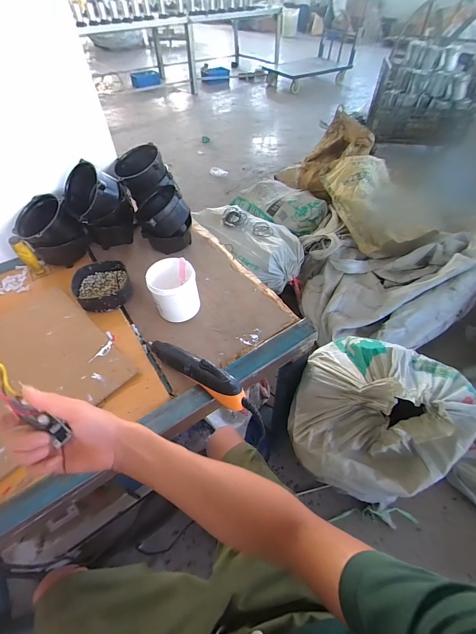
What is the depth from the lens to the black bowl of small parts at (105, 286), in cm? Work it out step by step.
Edges: (71, 286), (132, 286)
Real size across the view ≈ 14.0 cm
Apparent size = 132 − 71 = 61 px
Focal length ≈ 290 px
Distance from the camera = focal length × real size / apparent size = 290 × 14.0 / 61 = 66.6 cm
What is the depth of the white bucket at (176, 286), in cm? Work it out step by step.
Edges: (173, 257), (173, 323)
Real size across the view ≈ 14.0 cm
Apparent size = 323 − 257 = 66 px
Distance from the camera = focal length × real size / apparent size = 290 × 14.0 / 66 = 61.5 cm
